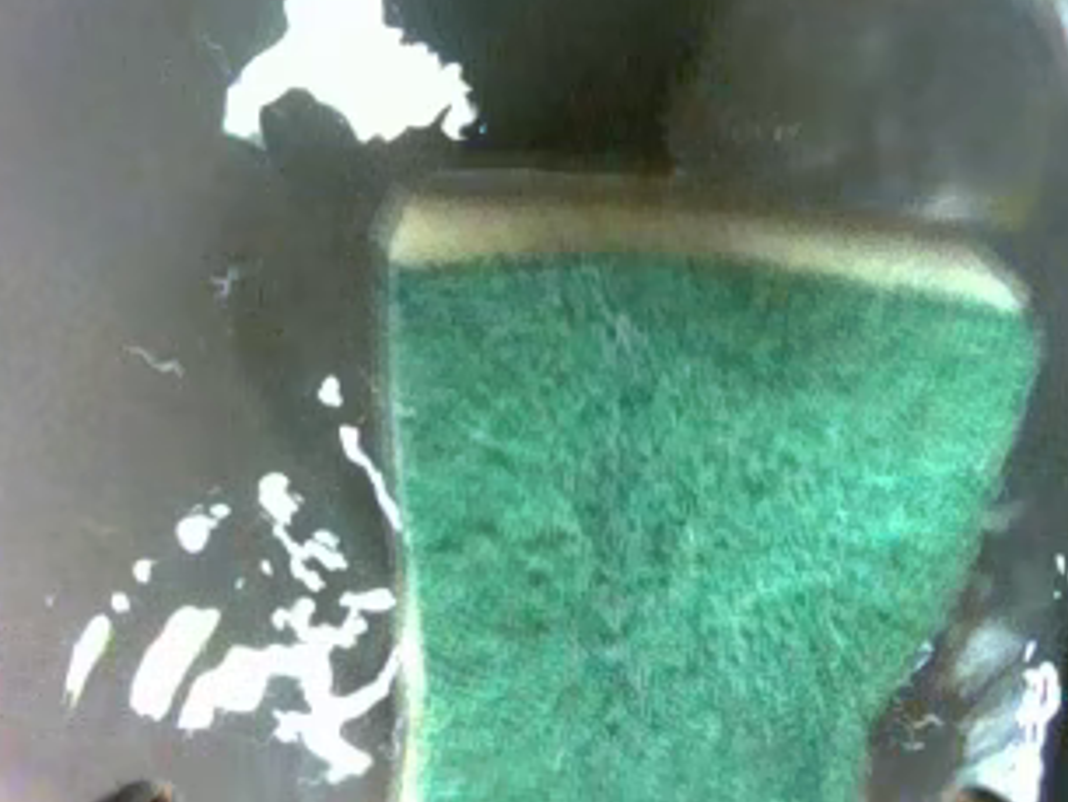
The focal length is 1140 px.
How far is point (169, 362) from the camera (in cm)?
12.8
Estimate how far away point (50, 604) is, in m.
0.141
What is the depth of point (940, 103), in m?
0.115
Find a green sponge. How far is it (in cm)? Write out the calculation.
Position in the image: (670, 488)
Endpoints: (402, 622), (934, 625)
Size in the image = sqrt((934 - 402)**2 + (625 - 622)**2) = 532 px
Real size ~ 5.1 cm
Depth = focal length * real size / size in the image = 1140 * 5.1 / 532 = 10.9 cm
